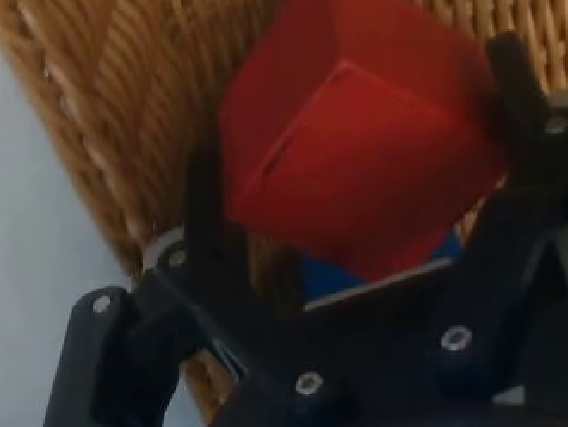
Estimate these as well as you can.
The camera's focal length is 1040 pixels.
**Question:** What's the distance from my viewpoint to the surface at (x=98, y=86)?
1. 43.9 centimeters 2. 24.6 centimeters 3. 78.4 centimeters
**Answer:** 2. 24.6 centimeters

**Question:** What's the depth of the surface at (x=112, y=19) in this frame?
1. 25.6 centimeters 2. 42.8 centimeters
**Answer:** 1. 25.6 centimeters

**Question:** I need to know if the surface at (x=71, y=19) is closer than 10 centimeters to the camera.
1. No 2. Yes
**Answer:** 1. No

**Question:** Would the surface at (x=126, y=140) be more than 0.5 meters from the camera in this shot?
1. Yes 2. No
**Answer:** 2. No

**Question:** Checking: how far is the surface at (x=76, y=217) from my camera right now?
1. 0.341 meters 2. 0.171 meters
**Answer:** 1. 0.341 meters

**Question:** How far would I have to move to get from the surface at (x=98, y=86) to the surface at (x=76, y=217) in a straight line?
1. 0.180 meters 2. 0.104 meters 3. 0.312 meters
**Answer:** 2. 0.104 meters

